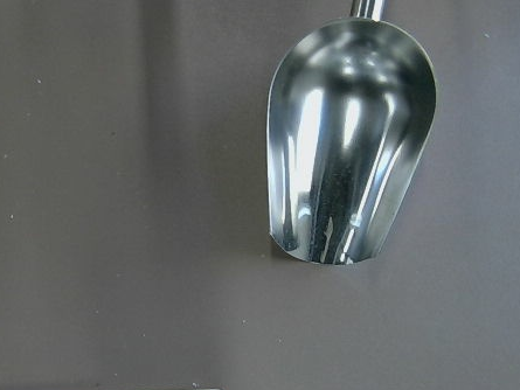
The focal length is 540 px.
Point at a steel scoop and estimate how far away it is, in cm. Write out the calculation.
Pixel: (349, 140)
Edge pixels: (351, 11), (351, 263)
Apparent span = 263 - 11 = 252 px
Real span: about 15.0 cm
Distance = focal length * real span / apparent span = 540 * 15.0 / 252 = 32.1 cm
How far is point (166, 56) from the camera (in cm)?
37.1
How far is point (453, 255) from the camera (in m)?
0.345
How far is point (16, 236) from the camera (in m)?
0.375
